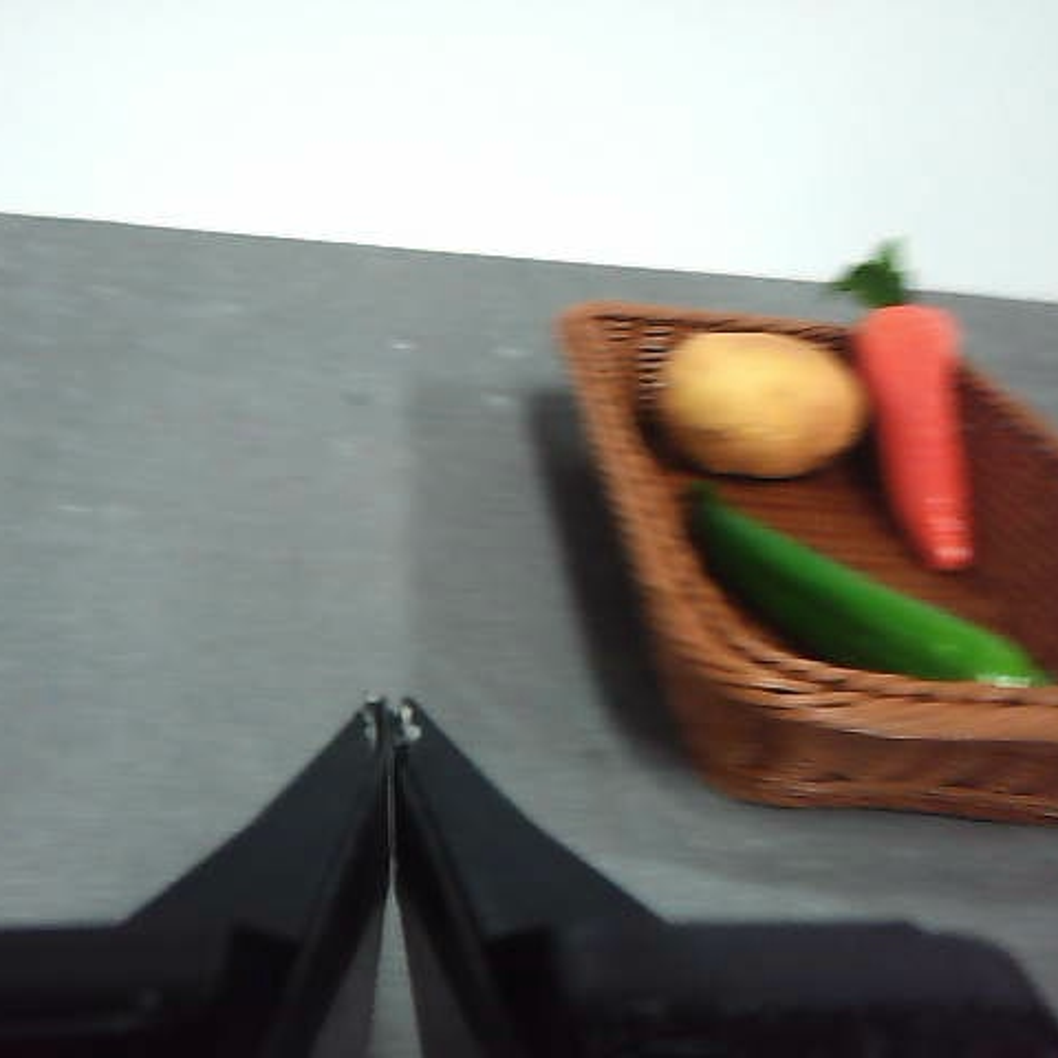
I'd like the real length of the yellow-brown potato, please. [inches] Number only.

3.5

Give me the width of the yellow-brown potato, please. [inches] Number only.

2.4

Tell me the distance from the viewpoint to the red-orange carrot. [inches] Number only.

16.4

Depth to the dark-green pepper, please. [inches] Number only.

12.6

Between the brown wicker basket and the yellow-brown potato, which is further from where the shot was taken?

yellow-brown potato

